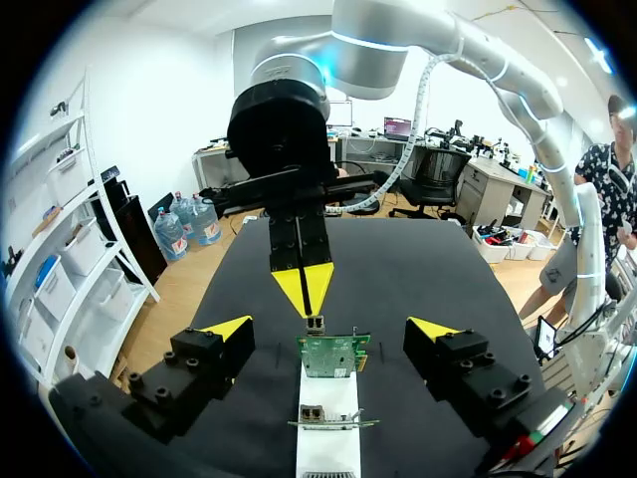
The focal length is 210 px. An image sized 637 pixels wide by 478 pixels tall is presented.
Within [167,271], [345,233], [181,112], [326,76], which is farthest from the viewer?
[181,112]

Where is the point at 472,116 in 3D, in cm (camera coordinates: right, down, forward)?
(206.1, -182.5, 204.8)

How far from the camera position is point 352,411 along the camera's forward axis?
8.34 inches

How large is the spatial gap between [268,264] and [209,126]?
290.8 cm

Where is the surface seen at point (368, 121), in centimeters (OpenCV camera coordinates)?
(55.9, -167.9, 251.1)

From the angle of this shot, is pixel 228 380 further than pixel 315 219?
No

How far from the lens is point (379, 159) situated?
2.39 metres

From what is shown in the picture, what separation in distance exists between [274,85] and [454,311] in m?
0.44

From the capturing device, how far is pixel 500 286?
380mm

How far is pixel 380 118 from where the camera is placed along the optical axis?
2.46 m

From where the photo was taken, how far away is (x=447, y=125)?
2.26 metres

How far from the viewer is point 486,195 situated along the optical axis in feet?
4.60

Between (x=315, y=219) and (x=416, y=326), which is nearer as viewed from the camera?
(x=416, y=326)

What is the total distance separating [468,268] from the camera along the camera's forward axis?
43.7cm

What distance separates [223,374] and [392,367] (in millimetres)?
282

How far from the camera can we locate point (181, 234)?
1.58m

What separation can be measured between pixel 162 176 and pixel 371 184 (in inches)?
96.13

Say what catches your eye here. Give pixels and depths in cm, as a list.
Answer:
- end network card [333, 355]: 19.2 cm
